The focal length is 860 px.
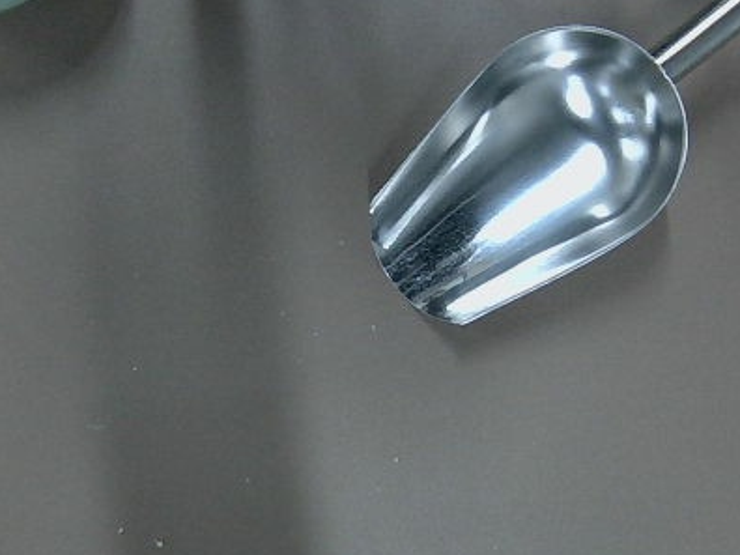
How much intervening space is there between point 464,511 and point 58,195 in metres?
0.245

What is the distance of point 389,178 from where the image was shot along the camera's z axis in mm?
413

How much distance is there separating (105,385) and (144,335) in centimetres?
3.0

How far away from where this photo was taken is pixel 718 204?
405 millimetres

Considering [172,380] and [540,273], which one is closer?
[540,273]

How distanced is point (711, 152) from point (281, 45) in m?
0.211

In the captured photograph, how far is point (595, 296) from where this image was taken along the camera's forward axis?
0.406m

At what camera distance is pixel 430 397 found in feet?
1.333

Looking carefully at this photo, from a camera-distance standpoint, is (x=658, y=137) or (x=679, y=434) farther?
(x=679, y=434)

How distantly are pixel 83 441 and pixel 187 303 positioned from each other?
0.270ft

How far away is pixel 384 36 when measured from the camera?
0.417 meters

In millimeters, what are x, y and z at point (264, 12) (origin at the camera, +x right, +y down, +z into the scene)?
(-51, -128, 420)

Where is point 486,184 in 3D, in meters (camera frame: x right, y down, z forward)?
(0.052, -0.041, 0.383)

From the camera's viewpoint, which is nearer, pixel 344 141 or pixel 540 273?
pixel 540 273

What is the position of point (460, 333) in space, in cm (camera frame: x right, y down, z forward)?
(4.3, 2.7, 40.7)

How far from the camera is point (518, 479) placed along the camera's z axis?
1.319 feet

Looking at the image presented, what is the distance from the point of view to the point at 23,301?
417mm

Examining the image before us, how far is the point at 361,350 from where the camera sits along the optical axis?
1.342ft

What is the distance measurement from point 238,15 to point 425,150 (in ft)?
0.384

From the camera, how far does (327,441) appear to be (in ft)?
1.336

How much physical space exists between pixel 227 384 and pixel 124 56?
0.166m
